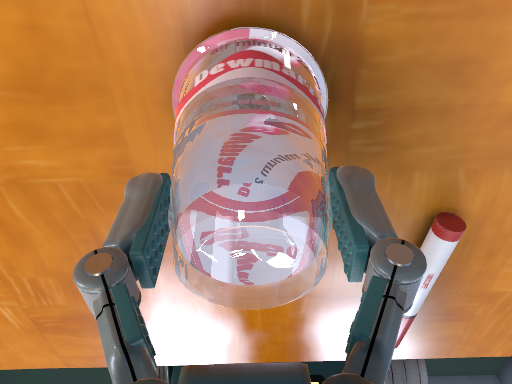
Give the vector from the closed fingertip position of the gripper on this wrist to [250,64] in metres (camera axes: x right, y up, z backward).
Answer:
(0.000, 0.046, -0.009)

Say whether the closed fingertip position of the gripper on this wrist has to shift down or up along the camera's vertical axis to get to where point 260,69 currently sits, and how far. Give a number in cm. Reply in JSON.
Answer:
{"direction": "up", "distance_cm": 4.4}

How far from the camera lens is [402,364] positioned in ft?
1.701

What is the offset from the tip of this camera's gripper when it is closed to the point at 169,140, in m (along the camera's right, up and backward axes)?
(-0.043, 0.030, -0.080)

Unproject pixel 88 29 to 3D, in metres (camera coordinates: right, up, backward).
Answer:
(-0.072, 0.070, -0.164)

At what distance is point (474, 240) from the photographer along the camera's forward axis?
0.250 m

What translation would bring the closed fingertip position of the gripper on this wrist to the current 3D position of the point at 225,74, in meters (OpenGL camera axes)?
(-0.008, 0.042, -0.006)

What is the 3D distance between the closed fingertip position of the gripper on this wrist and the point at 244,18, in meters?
0.087

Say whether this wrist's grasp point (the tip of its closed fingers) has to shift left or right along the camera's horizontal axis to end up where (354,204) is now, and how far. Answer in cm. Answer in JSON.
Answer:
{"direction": "right", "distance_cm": 2.9}

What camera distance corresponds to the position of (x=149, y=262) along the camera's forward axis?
3.96 inches

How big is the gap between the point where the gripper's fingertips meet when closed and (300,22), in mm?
89

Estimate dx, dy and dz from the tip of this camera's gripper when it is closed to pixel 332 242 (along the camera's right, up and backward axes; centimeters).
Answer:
(5.2, -3.0, -13.0)

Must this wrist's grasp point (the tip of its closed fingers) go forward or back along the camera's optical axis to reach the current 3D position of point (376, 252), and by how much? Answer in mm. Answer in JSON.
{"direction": "back", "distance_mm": 28}

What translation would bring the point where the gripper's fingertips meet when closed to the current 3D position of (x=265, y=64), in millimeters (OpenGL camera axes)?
(5, 46, -10)

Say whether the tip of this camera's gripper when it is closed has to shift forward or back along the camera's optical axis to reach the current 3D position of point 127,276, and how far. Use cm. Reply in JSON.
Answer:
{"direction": "back", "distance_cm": 2.7}

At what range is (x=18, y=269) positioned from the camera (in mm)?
266

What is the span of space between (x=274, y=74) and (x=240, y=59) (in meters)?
0.014

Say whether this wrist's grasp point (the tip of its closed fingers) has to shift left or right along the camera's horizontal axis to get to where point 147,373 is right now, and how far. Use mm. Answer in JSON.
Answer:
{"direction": "left", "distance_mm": 20}

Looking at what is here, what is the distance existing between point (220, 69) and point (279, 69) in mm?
20
